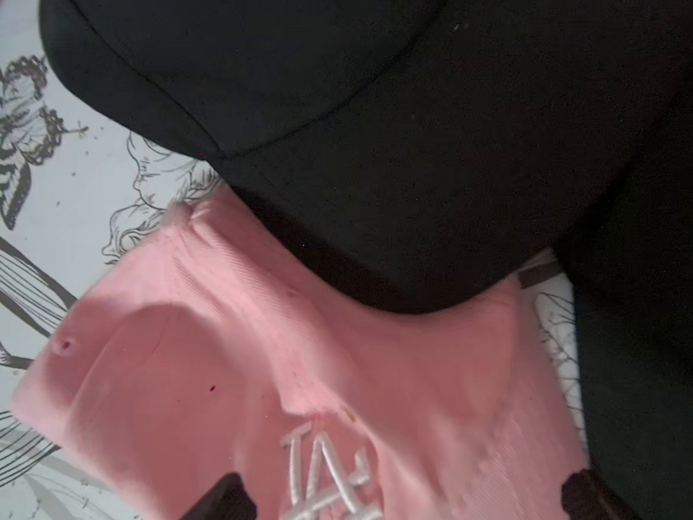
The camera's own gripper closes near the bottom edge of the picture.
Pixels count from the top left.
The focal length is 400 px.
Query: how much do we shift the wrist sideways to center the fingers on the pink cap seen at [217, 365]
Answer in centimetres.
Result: 7.1 centimetres to the left
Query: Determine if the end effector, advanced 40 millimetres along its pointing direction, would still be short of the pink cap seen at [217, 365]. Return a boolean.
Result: true
